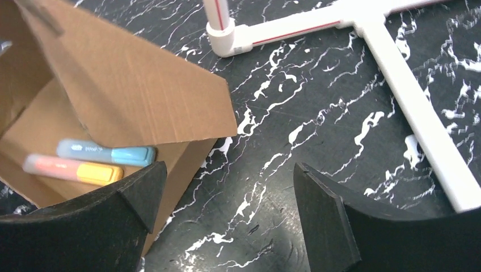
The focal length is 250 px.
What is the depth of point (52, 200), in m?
0.26
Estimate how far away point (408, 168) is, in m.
0.26
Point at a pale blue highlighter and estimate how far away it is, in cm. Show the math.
Position in the image: (77, 149)
Endpoints: (57, 148), (155, 157)
Size in the image = √((155 - 57)² + (157 - 148)²) = 98 px
Real size ≈ 11.9 cm
Depth = focal length · real size / size in the image = 250 · 11.9 / 98 = 30.4 cm
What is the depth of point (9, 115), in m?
0.31
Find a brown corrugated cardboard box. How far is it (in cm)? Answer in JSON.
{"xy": [94, 85], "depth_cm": 9.7}
